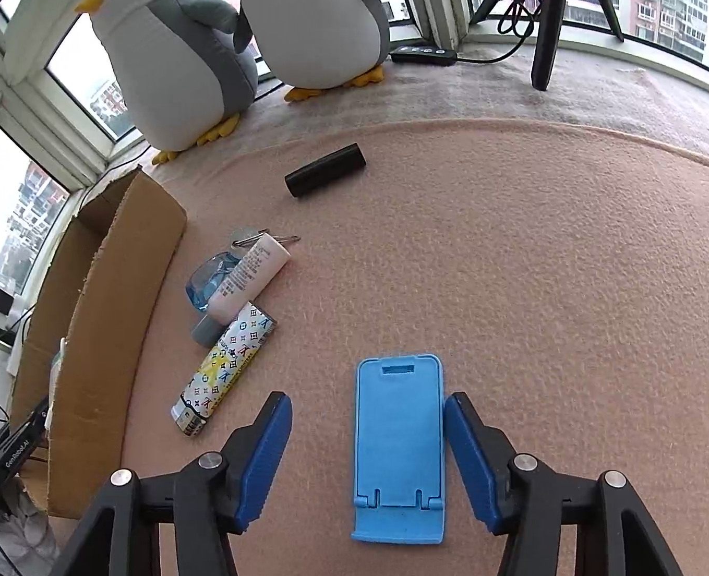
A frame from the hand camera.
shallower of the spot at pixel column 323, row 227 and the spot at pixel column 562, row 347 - The spot at pixel column 562, row 347.
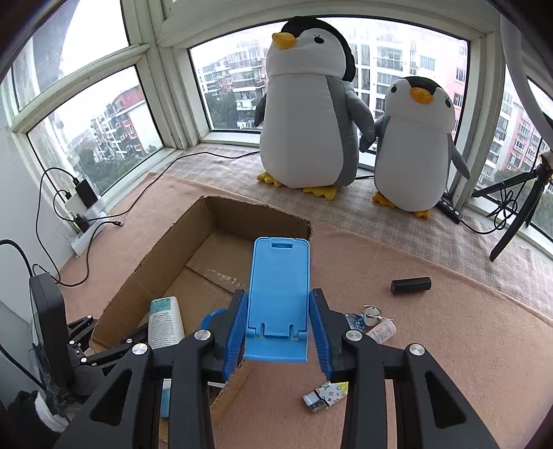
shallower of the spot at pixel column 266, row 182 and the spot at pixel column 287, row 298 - The spot at pixel column 287, row 298.
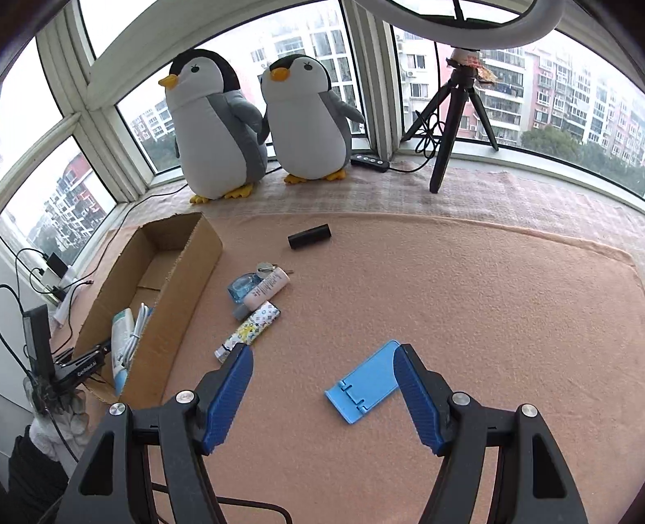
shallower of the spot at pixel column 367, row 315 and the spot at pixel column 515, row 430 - The spot at pixel column 515, row 430.
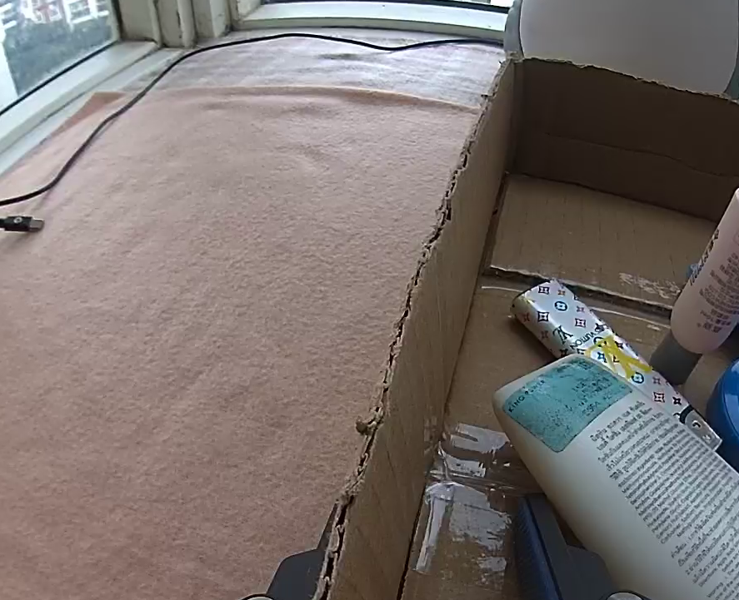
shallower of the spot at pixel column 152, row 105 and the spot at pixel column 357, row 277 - The spot at pixel column 357, row 277.
